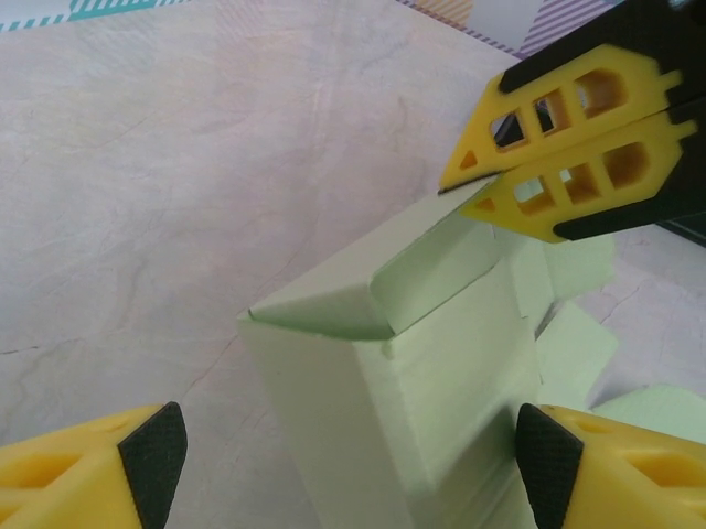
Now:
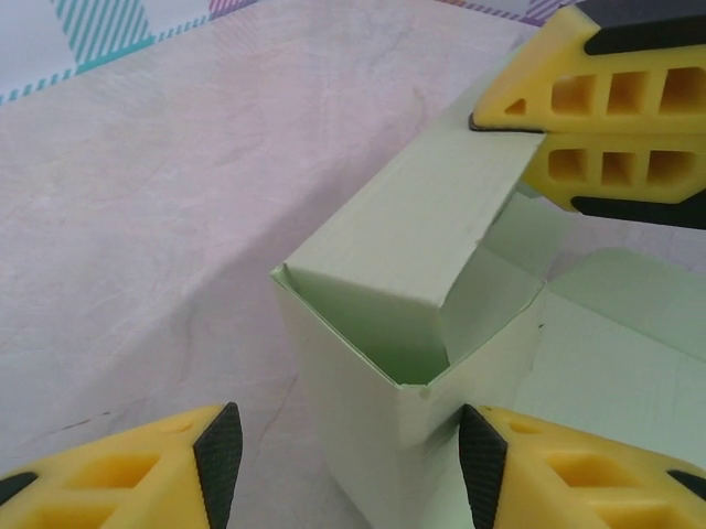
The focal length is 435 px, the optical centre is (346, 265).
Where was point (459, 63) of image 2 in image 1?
[447, 82]
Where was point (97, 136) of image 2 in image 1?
[78, 84]
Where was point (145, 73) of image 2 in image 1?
[139, 33]
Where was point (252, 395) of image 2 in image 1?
[184, 352]
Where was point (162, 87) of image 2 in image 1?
[154, 50]
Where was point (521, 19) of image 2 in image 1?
[514, 53]
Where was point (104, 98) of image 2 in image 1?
[92, 49]
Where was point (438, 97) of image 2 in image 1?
[421, 109]
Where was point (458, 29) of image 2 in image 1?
[453, 51]
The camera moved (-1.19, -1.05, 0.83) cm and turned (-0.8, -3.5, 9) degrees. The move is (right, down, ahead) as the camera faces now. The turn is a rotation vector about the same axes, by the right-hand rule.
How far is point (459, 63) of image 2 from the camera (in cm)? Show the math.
Match in image 1: (447, 82)
Lens distortion: small
Corrected for the turn = (447, 82) rotated by (0.8, 3.5, -9) degrees = (445, 56)
Disparity in x = 445 − 459 = -14 px
Pixels from centre = 445 − 346 = 99 px
Depth = (focal length × move right − pixels from centre × move ahead) / disparity = (435 × (-1.19) − 99 × 0.83) / (-14) = (-517.65 − 82.17) / (-14) = -599.82 / (-14) = 42.8 cm
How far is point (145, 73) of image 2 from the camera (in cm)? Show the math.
Match in image 1: (139, 33)
Lens distortion: small
Corrected for the turn = (139, 33) rotated by (0.8, 3.5, -9) degrees = (136, 65)
Disparity in x = 136 − 145 = -9 px, too small to triangulate
Depth ≈ 37.3 cm
